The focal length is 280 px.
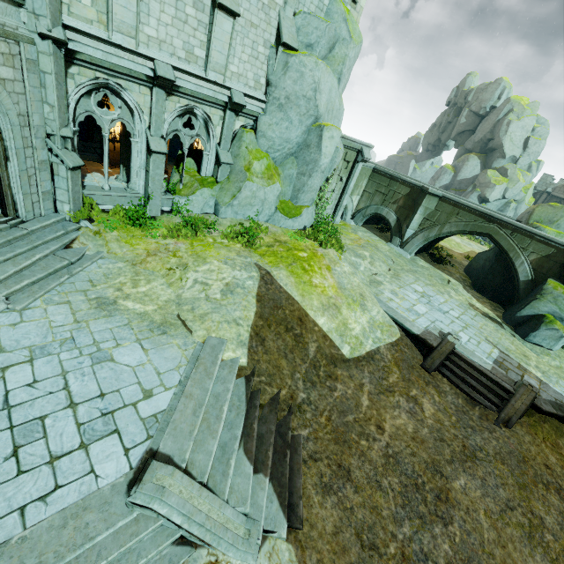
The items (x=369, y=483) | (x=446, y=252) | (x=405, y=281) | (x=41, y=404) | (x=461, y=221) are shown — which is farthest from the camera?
(x=446, y=252)

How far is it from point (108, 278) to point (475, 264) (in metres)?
24.0

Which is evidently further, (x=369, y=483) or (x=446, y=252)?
(x=446, y=252)

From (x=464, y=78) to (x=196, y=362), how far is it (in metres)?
74.2

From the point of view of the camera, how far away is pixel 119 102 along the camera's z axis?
10414 millimetres

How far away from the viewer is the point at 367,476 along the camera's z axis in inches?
297

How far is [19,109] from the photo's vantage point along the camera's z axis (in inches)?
319

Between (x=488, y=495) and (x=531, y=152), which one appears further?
(x=531, y=152)

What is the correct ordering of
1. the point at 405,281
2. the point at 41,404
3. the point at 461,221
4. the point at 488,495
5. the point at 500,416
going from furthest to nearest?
the point at 461,221 > the point at 405,281 > the point at 500,416 > the point at 488,495 > the point at 41,404

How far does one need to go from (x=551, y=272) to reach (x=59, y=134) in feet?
79.3

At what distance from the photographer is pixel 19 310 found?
23.9 ft

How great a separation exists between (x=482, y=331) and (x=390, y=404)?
8.39 meters

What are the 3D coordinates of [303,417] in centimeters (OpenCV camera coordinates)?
(62, 391, 815)

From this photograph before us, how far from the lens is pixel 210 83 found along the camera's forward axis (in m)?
11.4

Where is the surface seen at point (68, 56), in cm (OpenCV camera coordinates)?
(-658, -693, 868)

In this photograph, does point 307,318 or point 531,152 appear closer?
point 307,318

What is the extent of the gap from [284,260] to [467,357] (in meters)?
8.88

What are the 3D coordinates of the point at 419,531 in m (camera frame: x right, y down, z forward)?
(3.40, 6.15, 6.95)

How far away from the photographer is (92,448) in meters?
5.26

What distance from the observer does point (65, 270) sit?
29.4 feet

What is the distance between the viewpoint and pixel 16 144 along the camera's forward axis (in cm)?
828

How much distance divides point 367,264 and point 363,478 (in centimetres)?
1184

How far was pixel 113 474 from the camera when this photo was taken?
5027 millimetres
